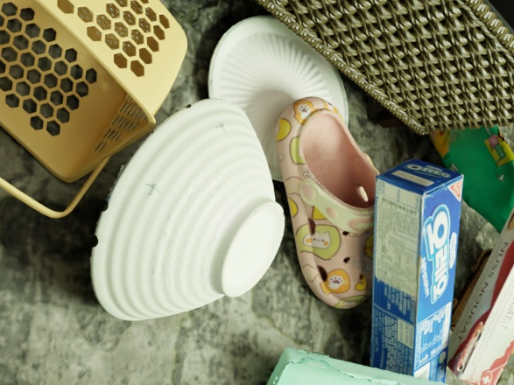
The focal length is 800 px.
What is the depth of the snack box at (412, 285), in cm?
70.7
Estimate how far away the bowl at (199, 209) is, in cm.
57.8
